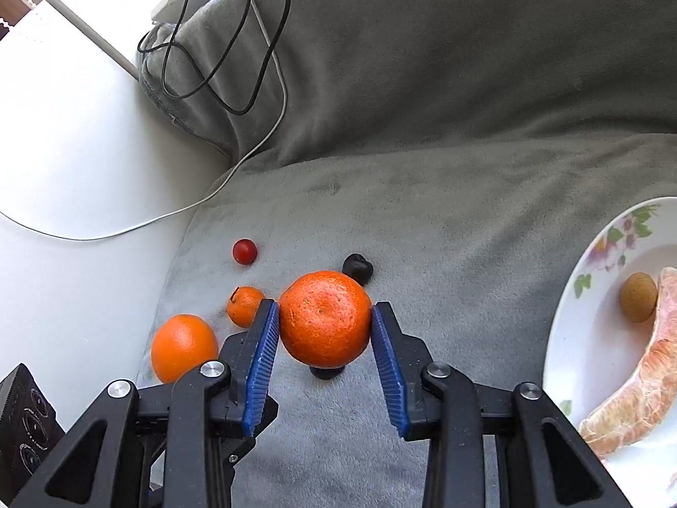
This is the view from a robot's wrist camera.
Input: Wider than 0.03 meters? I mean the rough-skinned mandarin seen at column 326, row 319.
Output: Yes.
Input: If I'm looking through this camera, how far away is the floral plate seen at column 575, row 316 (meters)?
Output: 0.119 meters.
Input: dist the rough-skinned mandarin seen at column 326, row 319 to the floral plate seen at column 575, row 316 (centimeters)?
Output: 13.0 centimeters.
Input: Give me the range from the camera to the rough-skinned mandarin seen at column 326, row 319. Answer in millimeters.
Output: 115 millimeters.
